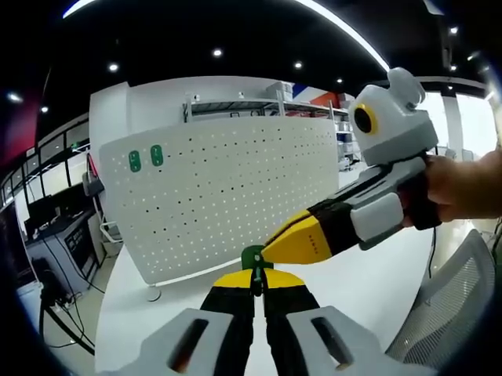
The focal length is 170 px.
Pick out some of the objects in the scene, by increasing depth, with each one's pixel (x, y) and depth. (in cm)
1. white pegboard: [186, 199]; 34.4 cm
2. metal shelf rack: [190, 109]; 183.5 cm

